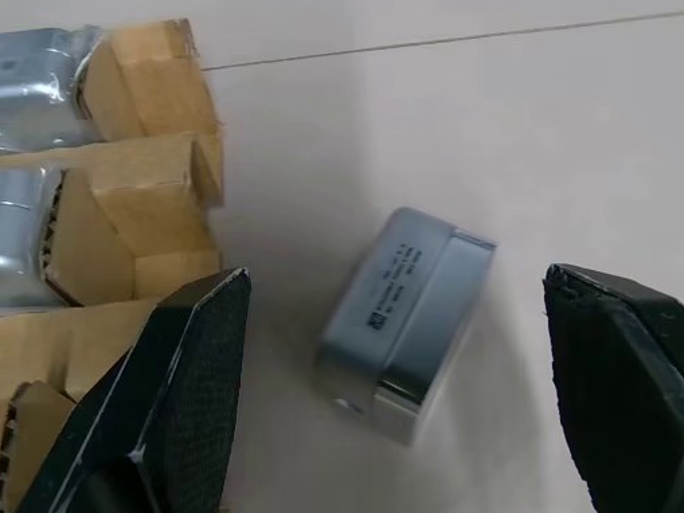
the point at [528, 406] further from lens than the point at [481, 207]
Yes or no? No
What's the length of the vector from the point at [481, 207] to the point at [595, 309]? 3.2 inches
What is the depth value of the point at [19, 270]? 4.1 inches
